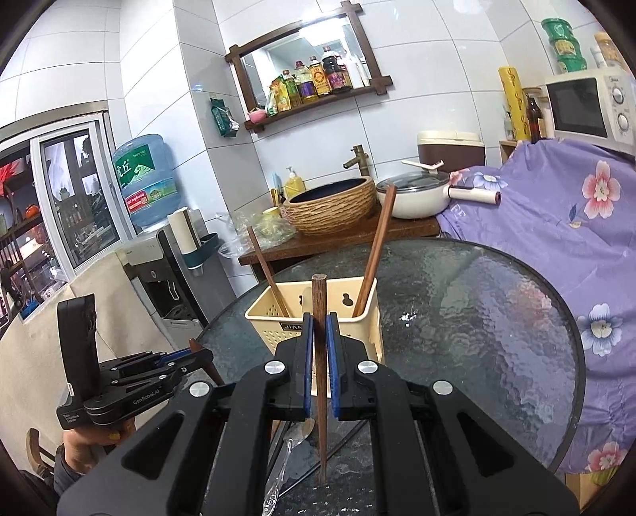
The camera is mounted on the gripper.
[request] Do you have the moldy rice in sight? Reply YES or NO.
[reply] NO.
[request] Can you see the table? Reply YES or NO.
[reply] YES.
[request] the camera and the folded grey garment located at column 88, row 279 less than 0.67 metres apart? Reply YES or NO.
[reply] I can't see the folded grey garment here.
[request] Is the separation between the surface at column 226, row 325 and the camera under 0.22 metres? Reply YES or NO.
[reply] NO.
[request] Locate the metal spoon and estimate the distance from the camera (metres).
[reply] column 286, row 457, 0.23 metres
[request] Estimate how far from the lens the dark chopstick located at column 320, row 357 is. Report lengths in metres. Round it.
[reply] It's about 0.12 metres away.
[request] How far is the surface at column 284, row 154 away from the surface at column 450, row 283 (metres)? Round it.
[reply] approx 1.07 metres
